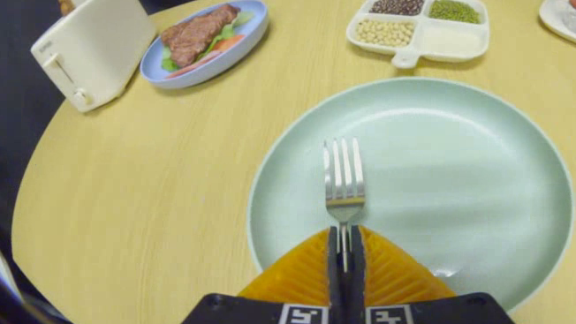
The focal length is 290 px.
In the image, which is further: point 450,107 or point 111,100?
point 111,100

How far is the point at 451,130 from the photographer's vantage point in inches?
7.25

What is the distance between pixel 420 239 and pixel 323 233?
0.205ft

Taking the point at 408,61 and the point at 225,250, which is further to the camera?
the point at 408,61

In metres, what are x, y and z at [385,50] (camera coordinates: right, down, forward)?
(0.096, -0.128, 0.254)

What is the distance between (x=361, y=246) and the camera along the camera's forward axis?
0.12m

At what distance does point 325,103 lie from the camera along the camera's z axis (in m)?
0.21

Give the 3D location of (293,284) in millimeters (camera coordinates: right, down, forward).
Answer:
(-1, 54, 100)

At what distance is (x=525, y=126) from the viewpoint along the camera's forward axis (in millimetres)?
147

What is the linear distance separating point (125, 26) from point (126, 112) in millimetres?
169

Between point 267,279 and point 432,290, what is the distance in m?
0.06

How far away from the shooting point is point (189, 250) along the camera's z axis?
0.20 m

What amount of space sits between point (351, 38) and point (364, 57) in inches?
1.29

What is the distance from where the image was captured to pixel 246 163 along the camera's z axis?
235mm

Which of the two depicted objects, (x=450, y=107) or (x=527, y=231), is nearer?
(x=527, y=231)

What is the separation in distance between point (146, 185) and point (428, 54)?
0.31 meters

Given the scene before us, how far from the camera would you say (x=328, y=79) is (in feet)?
0.88

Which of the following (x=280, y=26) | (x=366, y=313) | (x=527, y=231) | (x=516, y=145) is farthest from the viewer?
(x=280, y=26)

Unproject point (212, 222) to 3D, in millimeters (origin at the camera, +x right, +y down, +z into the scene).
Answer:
(-60, 56, 212)

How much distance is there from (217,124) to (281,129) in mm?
72

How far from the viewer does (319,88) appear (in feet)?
0.86

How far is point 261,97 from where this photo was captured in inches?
11.04

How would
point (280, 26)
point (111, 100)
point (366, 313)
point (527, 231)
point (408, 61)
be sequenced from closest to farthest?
point (366, 313) < point (527, 231) < point (408, 61) < point (280, 26) < point (111, 100)
